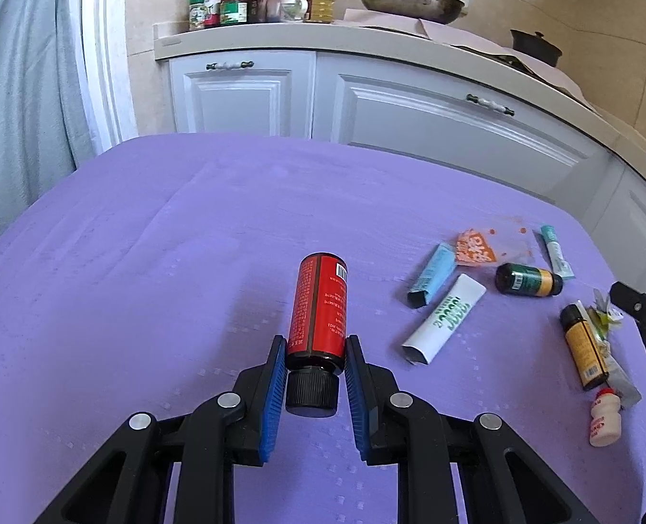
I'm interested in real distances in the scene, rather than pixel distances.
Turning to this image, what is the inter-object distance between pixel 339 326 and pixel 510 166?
0.708 m

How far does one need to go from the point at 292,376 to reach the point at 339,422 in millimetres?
51

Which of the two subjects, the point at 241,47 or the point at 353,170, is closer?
the point at 353,170

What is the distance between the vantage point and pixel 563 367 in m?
0.153

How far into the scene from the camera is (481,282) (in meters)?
0.209

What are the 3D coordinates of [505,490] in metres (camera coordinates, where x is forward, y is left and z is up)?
(0.039, -0.039, -0.048)

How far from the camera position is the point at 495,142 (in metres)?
0.564

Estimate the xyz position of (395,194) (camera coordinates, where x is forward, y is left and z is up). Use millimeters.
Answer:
(290, -74, 69)

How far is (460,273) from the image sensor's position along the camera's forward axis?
0.214m

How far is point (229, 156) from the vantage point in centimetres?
32.9

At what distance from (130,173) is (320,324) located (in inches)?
13.07

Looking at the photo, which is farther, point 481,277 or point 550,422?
point 481,277

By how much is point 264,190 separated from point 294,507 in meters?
0.257

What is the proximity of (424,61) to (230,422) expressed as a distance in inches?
25.68

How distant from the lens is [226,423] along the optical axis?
2.60 inches

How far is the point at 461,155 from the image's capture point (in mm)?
611

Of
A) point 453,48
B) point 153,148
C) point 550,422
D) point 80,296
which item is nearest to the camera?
point 550,422

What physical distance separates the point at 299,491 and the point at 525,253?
28.0 cm

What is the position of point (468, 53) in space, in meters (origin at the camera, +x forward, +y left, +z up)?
(0.433, -0.297, 0.428)

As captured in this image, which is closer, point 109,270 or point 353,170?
point 109,270

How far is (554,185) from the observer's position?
580 millimetres

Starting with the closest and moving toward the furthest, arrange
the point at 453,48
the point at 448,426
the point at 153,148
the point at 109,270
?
the point at 448,426 < the point at 109,270 < the point at 153,148 < the point at 453,48

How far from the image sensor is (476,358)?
0.161 metres
